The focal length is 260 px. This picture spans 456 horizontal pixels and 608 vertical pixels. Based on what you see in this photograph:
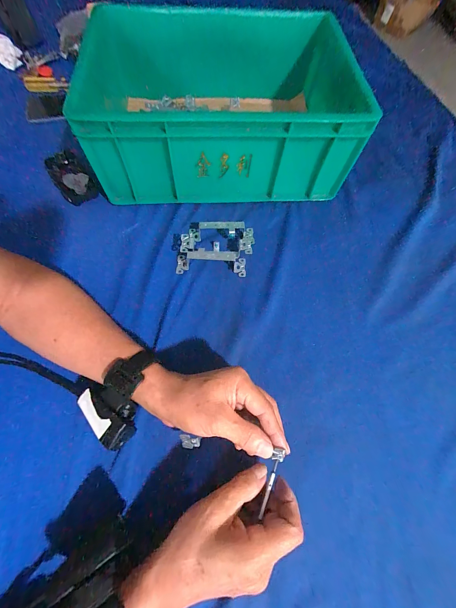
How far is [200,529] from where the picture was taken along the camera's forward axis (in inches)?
8.88

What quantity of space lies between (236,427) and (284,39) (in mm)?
725

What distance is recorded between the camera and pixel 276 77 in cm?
65.2

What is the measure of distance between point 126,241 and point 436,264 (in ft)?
1.631

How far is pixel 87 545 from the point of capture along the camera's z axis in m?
0.264

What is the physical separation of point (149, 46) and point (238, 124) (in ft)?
1.229

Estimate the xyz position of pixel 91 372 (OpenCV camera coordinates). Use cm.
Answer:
(-15.2, 7.7, 29.1)

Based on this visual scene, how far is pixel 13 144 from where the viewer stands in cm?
52.3

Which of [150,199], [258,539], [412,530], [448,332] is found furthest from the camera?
[150,199]

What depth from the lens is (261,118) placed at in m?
0.325

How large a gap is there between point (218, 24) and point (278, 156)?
11.74 inches

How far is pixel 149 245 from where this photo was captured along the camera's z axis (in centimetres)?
42.2

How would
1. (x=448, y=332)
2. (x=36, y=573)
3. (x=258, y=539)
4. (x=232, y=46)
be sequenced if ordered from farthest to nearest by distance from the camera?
(x=232, y=46) > (x=448, y=332) > (x=36, y=573) > (x=258, y=539)

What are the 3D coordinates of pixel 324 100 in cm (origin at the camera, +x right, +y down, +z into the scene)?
(19.6, -41.6, 52.5)

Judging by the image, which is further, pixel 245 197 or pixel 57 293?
pixel 245 197

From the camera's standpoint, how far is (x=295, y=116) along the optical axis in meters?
0.323

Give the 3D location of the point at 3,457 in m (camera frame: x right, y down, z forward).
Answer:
(-0.262, 0.179, 0.307)

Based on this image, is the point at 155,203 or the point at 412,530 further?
the point at 155,203

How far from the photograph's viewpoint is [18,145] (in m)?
0.522

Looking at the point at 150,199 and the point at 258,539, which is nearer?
the point at 258,539

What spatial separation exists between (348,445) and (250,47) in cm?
73.8

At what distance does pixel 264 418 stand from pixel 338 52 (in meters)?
0.603

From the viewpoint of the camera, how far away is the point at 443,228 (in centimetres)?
44.4
